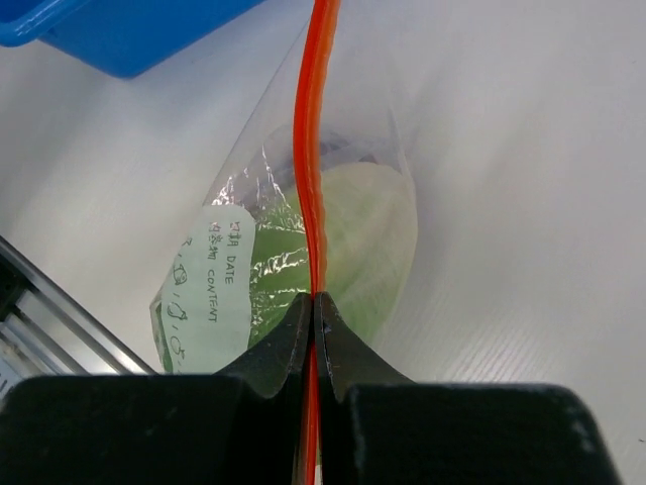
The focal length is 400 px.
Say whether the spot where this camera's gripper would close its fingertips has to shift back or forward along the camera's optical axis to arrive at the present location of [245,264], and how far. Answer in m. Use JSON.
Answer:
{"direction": "forward", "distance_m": 0.030}

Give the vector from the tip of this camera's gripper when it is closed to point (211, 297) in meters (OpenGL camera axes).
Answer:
(-0.047, -0.003, -0.031)

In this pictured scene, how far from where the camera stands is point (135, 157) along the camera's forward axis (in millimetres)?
411

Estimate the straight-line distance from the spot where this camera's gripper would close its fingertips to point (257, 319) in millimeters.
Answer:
38

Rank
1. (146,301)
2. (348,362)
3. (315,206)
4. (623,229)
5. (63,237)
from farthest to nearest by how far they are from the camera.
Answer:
(63,237)
(146,301)
(623,229)
(315,206)
(348,362)

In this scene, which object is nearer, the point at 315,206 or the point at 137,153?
the point at 315,206

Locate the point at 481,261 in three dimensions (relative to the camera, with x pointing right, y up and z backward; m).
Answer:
(0.130, -0.012, -0.322)

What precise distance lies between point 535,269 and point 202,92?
1.159 ft

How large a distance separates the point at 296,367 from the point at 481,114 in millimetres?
325

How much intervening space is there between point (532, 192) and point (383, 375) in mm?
300

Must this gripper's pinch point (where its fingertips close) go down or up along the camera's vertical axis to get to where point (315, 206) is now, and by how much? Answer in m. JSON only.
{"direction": "up", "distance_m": 0.037}

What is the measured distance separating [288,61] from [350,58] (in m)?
0.062

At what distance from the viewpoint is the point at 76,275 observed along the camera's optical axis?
40.8 centimetres

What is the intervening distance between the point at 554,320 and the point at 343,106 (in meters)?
0.255

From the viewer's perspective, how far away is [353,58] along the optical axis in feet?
1.219

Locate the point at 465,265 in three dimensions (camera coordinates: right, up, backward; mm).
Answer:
(118, -16, -325)

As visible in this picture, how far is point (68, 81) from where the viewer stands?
44.5 centimetres

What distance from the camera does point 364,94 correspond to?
36.4cm

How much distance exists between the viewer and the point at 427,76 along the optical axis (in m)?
0.353

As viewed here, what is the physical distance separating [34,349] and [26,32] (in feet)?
0.986

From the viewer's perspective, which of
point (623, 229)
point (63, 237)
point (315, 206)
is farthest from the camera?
point (63, 237)

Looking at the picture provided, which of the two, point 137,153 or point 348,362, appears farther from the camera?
point 137,153

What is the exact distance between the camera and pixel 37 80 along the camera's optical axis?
456 millimetres

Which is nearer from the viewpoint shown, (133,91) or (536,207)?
(536,207)

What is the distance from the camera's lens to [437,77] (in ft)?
1.153

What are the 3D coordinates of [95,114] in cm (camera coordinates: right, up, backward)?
(-25.0, 14.4, -43.0)

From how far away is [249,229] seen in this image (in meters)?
0.183
